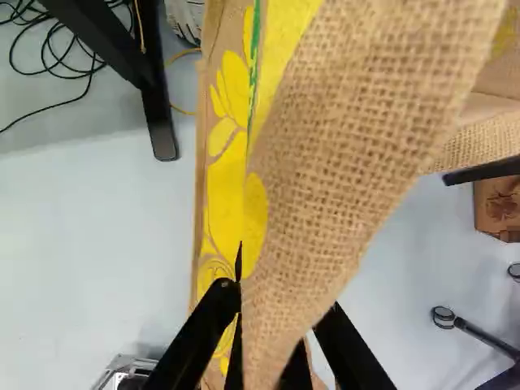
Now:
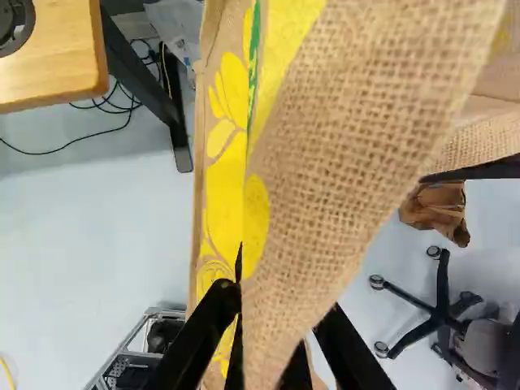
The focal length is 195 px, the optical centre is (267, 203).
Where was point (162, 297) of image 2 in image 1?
[138, 338]
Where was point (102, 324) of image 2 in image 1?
[63, 368]
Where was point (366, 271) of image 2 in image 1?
[425, 301]
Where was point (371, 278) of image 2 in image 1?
[435, 311]
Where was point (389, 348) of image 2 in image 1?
out of view
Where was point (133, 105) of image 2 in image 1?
[94, 65]
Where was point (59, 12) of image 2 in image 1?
out of view
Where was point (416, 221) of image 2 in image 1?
[501, 230]
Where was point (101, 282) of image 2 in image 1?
[56, 313]
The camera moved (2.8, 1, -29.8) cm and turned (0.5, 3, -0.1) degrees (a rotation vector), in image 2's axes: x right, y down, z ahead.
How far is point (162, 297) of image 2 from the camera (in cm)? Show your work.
Same point in image 1: (138, 338)
Lens distortion: small
With the camera's turn undone = (138, 338) rotated by (-0.5, -3, 0.1) degrees = (122, 345)
Parallax in y = 345 − 297 = 48 px
Pixels from centre = 345 − 203 = 142 px
Depth = (focal length × move down − pixels from centre × move ahead) ÷ parallax = (195 × 1 − 142 × (-29.8)) ÷ 48 = (195 − (-4231.6)) ÷ 48 = 4426.6 ÷ 48 = 92.2 cm
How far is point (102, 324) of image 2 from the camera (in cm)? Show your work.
Same point in image 1: (63, 368)
Lens distortion: too large to triangulate
Depth by eye ≈ 88.5 cm
